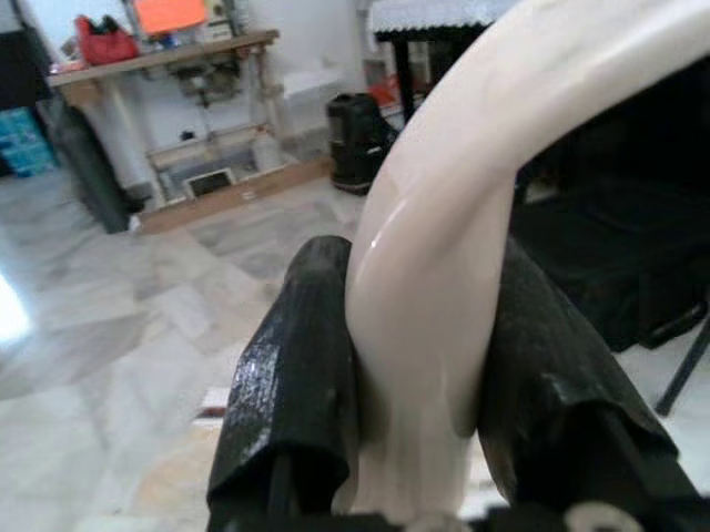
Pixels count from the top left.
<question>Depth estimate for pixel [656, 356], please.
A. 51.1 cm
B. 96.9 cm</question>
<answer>B.</answer>
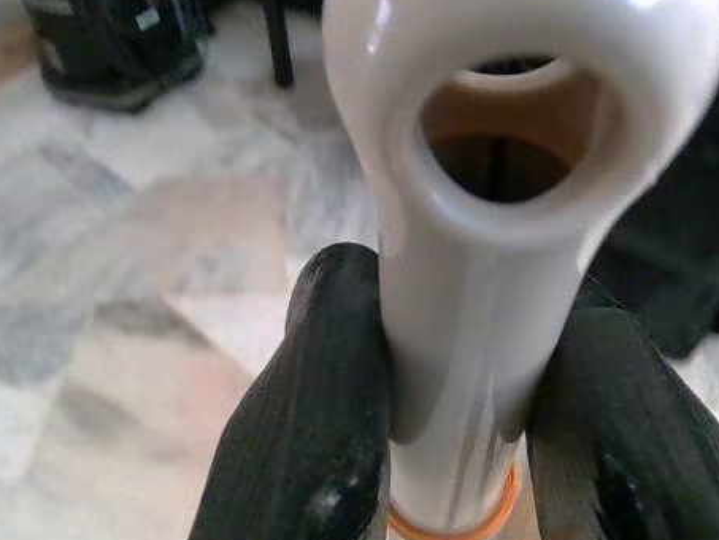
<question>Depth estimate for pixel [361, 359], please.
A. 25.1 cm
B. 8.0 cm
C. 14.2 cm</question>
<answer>B.</answer>
